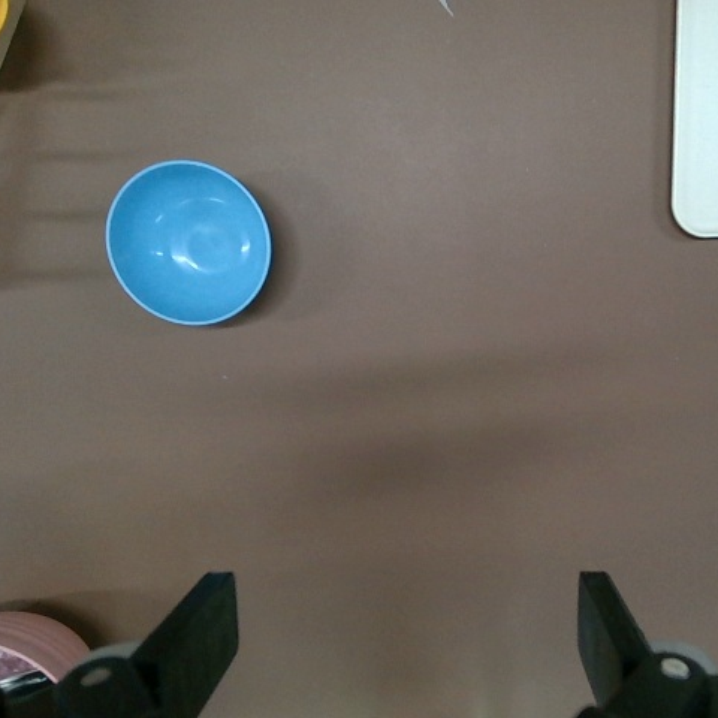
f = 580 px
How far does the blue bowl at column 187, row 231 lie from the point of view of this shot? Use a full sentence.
From the viewpoint of this photo, the blue bowl at column 187, row 231 is 51.8 cm away.
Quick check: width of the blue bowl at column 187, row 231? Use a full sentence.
To fit around the blue bowl at column 187, row 231, the fingers should spread 13.1 cm.
